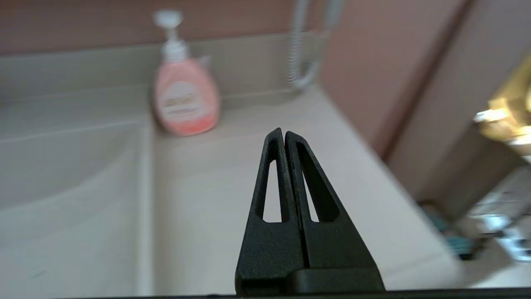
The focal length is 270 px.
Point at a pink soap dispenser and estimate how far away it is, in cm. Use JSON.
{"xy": [185, 95], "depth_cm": 43.8}
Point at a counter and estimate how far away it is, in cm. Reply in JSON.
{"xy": [232, 187], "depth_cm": 42.6}
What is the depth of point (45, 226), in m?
0.422
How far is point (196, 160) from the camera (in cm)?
46.2
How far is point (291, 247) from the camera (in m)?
0.074
